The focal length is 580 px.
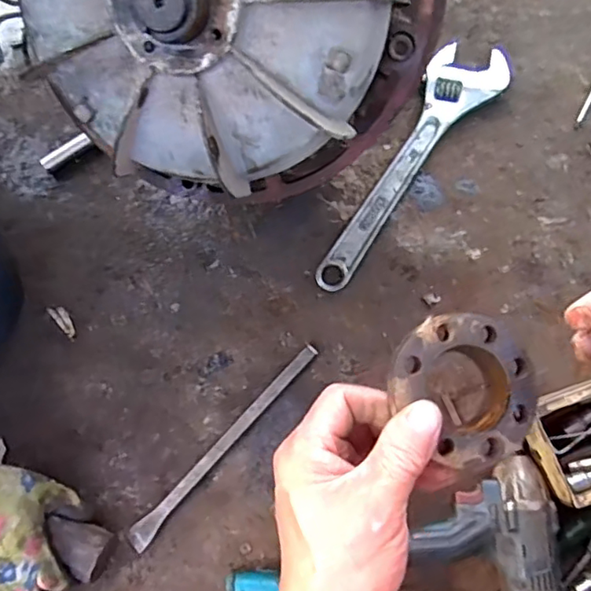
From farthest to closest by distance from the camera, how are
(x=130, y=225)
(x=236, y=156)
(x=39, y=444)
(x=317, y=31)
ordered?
(x=130, y=225) > (x=39, y=444) > (x=236, y=156) > (x=317, y=31)

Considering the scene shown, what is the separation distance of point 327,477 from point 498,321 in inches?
17.83

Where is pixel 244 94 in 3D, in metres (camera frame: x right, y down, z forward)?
(-0.034, -0.134, 0.385)

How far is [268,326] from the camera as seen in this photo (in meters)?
0.670

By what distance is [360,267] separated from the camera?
2.225 feet

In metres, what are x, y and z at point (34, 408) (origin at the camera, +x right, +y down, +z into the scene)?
(-0.300, 0.130, 0.663)

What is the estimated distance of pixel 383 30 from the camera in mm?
392

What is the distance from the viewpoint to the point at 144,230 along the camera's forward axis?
2.325 feet

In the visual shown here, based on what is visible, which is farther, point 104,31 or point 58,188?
point 58,188

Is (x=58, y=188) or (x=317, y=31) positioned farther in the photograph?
(x=58, y=188)

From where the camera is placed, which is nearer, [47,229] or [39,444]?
[39,444]

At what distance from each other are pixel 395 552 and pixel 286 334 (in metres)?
0.418

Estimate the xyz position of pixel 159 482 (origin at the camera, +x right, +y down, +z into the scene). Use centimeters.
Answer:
(-14.8, 20.5, 62.9)

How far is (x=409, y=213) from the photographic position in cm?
69.6

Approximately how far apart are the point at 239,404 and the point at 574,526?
37.1 cm

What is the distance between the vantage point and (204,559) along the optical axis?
607 millimetres

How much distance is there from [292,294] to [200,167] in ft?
0.922

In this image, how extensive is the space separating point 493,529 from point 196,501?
0.304m

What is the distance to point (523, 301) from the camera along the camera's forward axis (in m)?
0.662

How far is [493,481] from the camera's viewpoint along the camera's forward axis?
1.901ft

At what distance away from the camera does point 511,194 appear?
696mm

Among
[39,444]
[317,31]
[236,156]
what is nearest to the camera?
[317,31]

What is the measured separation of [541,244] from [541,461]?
24.8 cm
